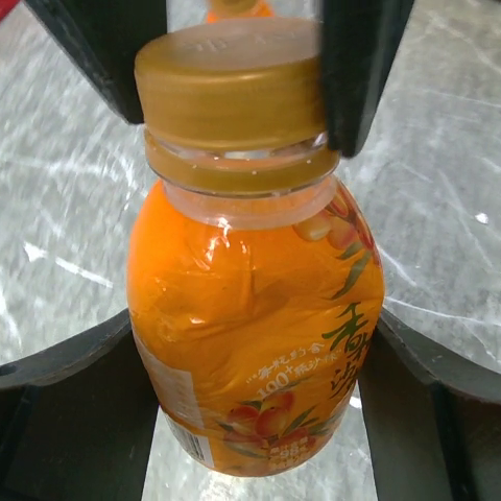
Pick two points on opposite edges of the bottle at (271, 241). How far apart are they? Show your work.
True size ≈ 5.5 cm
Edges: (127, 271), (365, 223)
Size in pixels = √((365 − 127)² + (271 − 223)²) = 243 px
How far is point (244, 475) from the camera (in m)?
0.122
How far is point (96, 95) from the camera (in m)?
0.420
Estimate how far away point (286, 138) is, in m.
0.066
